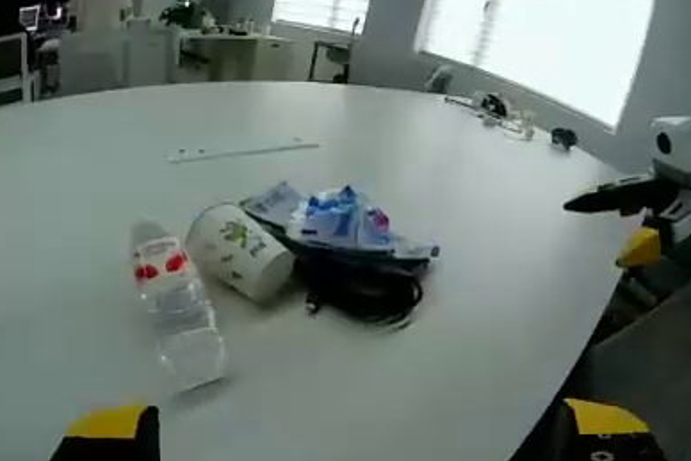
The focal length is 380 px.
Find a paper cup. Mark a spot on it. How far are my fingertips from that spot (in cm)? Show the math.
Where the fingertips would meet: pixel (350, 390), depth ≈ 12.4 cm
Paper cup: pixel (230, 244), depth ≈ 30.3 cm
Ahead = object depth - fingertip depth = 30.3 - 12.4 = 17.9 cm
Right of the fingertips ≈ -10.4 cm
Down from the fingertips ≈ -5.1 cm
Distance = sqrt(ahead^2 + right^2 + down^2) = sqrt(17.9^2 + (-10.4)^2 + (-5.1)^2) = 21.3 cm
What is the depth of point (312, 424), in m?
0.24
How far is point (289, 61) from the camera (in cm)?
342.8
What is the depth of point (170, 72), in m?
1.11
